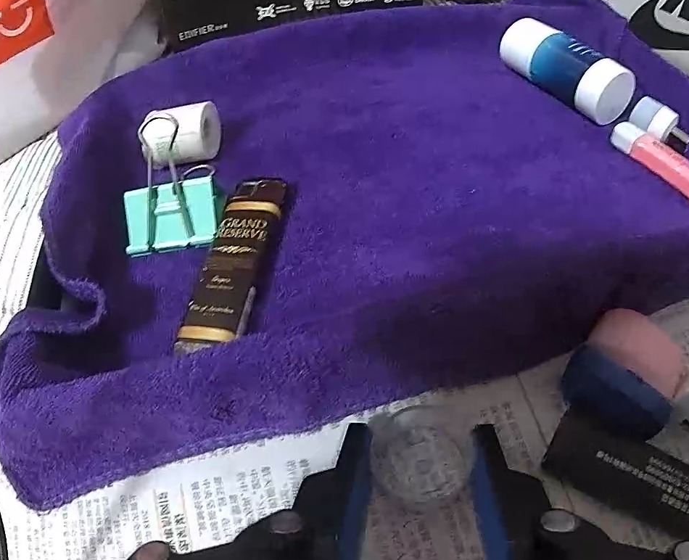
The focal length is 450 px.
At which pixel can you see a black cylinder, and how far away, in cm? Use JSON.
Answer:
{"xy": [652, 490], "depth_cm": 9.1}

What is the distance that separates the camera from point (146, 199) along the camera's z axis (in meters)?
0.17

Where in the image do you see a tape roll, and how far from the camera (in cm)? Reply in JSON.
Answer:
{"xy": [180, 131], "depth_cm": 18.9}

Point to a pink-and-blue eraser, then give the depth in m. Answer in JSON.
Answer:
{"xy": [626, 357], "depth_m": 0.110}

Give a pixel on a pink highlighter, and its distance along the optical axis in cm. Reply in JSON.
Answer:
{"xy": [679, 173], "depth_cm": 16.3}

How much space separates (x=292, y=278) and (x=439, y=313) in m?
0.07

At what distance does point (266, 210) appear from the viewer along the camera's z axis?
16.5 centimetres

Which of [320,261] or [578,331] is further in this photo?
[320,261]

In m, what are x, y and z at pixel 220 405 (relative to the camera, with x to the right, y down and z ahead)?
(-0.034, 0.032, 0.112)

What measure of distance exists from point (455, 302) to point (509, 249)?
62 millimetres

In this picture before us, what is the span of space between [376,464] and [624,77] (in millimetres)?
213

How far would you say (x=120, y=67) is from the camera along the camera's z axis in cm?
28.7

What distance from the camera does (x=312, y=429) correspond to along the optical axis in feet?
0.42

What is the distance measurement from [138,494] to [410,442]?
0.293 feet

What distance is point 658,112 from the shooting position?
176 mm

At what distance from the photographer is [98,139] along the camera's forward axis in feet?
0.64

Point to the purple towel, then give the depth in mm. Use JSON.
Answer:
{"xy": [426, 198], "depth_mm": 175}

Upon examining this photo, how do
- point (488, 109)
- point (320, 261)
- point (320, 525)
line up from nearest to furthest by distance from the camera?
1. point (320, 525)
2. point (320, 261)
3. point (488, 109)

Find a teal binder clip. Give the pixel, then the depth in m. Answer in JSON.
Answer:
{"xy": [172, 220], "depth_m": 0.169}

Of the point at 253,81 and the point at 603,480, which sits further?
the point at 253,81

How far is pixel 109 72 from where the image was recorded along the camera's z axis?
28.1cm

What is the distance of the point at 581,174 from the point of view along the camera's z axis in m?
0.18

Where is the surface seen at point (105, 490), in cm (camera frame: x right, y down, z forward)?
(-8.4, 6.6, 12.2)
